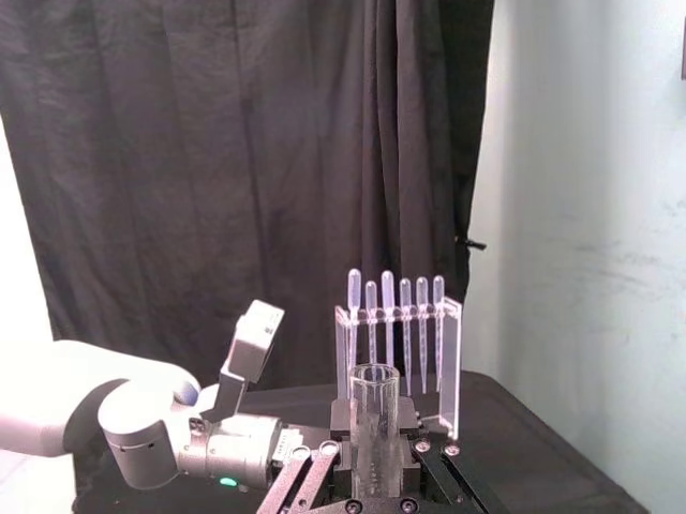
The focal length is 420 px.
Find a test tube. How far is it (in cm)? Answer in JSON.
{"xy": [375, 382], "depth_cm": 14.7}
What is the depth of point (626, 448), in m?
0.81
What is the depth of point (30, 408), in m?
0.36
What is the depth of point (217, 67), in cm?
111.8
